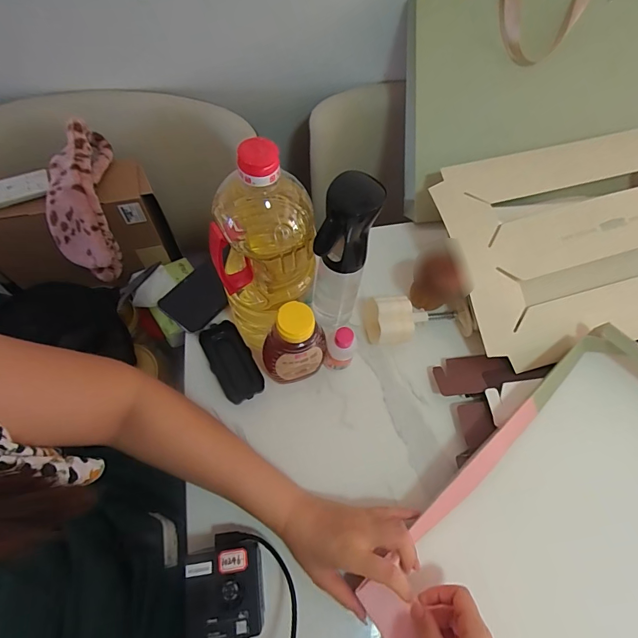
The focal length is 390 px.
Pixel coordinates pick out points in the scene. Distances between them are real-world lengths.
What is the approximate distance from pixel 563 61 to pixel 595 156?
0.153 metres

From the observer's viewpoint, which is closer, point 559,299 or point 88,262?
point 559,299

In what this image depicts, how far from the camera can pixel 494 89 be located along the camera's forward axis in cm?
59.7

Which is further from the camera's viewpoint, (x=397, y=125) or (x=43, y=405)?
(x=397, y=125)

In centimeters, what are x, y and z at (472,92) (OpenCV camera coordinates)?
(23.3, -34.5, 59.8)

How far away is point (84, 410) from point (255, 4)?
1.585ft

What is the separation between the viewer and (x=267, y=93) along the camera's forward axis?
2.361 ft

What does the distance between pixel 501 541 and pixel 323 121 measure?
2.275ft

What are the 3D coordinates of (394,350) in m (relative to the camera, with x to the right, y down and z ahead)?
(0.108, 0.045, 0.563)

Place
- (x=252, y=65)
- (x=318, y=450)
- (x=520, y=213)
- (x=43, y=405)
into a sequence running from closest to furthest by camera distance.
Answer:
(x=43, y=405)
(x=318, y=450)
(x=520, y=213)
(x=252, y=65)

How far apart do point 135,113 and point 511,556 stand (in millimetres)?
872

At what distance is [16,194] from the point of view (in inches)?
22.12

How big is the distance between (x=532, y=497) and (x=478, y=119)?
57.9 centimetres

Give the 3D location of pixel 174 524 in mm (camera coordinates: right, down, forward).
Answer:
(-168, 238, 455)

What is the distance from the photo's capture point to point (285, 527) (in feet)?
1.346

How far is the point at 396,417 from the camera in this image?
0.513 meters

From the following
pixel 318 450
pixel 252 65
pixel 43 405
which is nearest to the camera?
pixel 43 405

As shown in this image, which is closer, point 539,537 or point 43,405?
point 43,405

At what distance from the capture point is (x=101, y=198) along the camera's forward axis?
0.590 m

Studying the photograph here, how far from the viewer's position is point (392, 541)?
388 mm

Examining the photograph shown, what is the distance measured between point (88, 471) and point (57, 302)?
1.130 feet

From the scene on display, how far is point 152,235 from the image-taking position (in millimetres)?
666

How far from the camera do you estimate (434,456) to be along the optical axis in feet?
1.634
